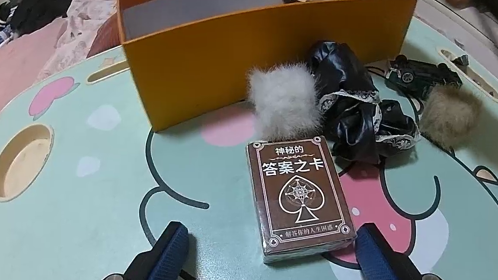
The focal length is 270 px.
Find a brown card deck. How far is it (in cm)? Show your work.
Pixel: (304, 217)
Opposite edges: (255, 203), (341, 189)
Size in the image = √((341 − 255)² + (203 − 189)²) = 87 px
True size ≈ 4.1 cm
Distance from the camera = focal length × true size ÷ size in the image = 270 × 4.1 ÷ 87 = 12.7 cm
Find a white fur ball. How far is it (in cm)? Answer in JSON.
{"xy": [282, 94], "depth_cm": 14.0}
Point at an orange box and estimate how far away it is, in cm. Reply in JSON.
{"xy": [193, 32], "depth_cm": 12.9}
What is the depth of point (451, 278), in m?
0.106
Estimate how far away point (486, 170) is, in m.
0.140
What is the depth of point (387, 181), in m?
0.147
